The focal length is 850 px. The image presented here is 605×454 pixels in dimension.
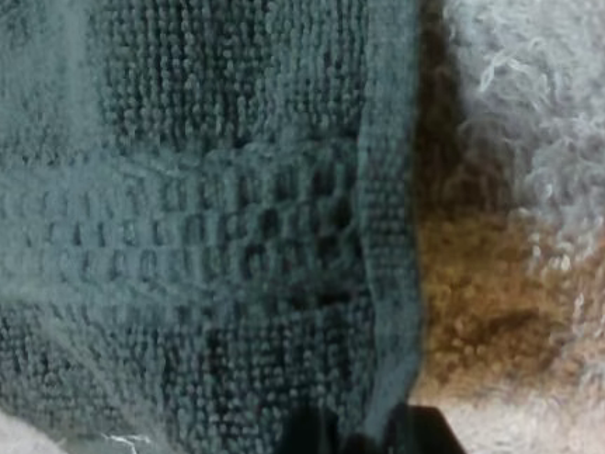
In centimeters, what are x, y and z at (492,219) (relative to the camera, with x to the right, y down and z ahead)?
(3.1, -0.1, 14.1)

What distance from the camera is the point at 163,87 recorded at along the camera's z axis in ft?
0.440

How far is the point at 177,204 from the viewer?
133mm

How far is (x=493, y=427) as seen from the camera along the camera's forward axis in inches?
6.16

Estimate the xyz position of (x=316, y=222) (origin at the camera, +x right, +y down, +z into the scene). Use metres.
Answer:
(0.002, -0.001, 0.128)

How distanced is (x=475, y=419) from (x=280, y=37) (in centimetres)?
7.8

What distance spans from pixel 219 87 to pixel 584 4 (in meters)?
0.056

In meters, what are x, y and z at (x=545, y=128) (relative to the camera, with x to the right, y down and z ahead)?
(0.038, -0.015, 0.132)

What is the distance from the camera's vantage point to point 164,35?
5.22 inches

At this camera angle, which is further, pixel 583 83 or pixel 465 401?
pixel 465 401

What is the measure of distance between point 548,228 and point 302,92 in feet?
0.149

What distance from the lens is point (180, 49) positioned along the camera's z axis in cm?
13.3

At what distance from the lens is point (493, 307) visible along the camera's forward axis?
147 mm

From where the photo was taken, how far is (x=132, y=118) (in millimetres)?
135

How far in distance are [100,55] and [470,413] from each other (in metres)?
0.090

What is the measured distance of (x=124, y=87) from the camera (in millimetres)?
135

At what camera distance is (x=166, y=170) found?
134 millimetres

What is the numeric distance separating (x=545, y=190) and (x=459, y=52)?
0.026 meters

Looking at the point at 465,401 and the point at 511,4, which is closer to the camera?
the point at 511,4

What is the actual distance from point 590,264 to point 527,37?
38mm
